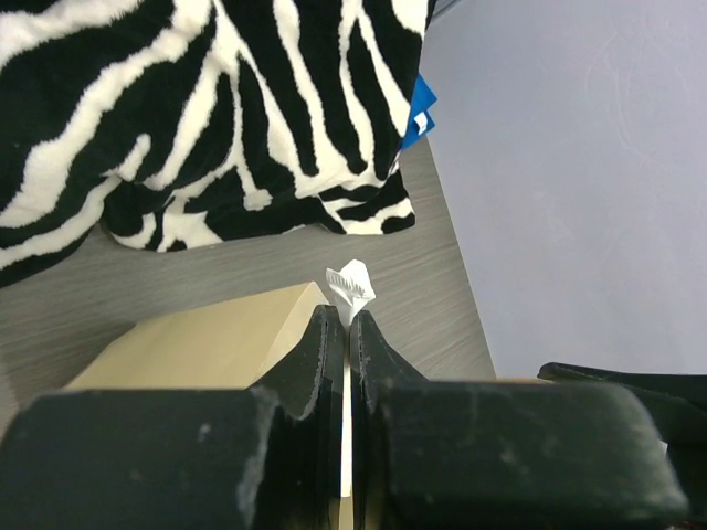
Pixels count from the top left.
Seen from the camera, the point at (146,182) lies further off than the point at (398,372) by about nine inches.
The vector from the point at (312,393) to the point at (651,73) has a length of twenty-five inches.
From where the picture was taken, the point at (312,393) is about three inches away.
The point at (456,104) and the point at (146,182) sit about twenty-two inches from each other.
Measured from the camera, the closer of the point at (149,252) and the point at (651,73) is the point at (149,252).
